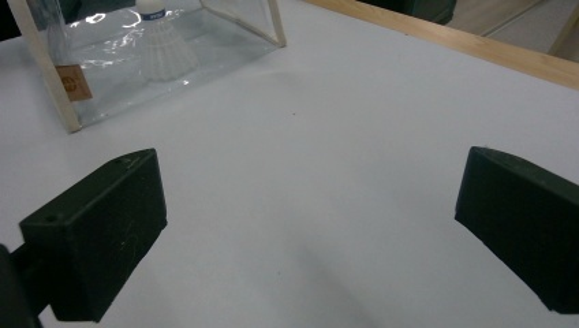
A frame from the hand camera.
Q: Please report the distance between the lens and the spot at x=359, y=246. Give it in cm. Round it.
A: Depth: 18 centimetres.
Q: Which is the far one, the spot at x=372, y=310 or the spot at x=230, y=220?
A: It's the spot at x=230, y=220.
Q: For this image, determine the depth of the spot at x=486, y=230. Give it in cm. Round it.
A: That's 8 centimetres.
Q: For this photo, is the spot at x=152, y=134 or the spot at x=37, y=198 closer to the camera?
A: It's the spot at x=37, y=198.
